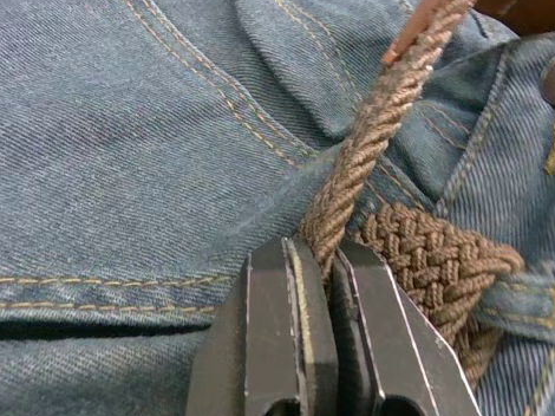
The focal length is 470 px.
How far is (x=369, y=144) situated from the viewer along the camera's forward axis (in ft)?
0.281

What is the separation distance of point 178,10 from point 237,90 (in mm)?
36

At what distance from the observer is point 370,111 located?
90 millimetres

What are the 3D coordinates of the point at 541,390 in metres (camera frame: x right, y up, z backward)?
(0.049, -0.034, -0.083)

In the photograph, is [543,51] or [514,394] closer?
[514,394]

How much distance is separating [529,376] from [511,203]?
3.7 cm

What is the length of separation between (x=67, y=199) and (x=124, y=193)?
11 millimetres

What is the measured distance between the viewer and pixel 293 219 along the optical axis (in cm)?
10.4

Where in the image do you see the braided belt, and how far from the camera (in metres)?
[424,258], 0.089 metres

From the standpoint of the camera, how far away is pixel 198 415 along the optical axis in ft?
0.189

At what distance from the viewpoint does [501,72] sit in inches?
4.69

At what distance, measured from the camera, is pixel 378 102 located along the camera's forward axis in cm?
9.0

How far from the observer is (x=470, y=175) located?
10.9cm

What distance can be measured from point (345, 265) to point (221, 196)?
4.2cm

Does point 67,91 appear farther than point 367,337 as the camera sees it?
Yes

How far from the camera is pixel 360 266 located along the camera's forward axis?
0.247 feet

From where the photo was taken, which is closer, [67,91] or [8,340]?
[8,340]

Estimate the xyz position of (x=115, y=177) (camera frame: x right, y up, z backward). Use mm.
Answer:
(-36, 7, -105)
